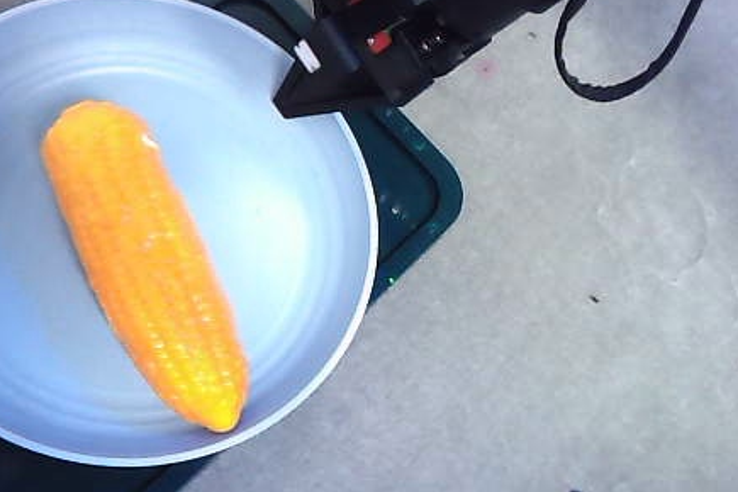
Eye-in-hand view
What would a ruler say the corn is, lengthwise, in cm?
I'd put the corn at 14.1 cm.

How far away does the corn sit from the point where this was shot, in cm?
29.2 cm, roughly.

open gripper how much for the corn, in cm?
Close to 4.5 cm.

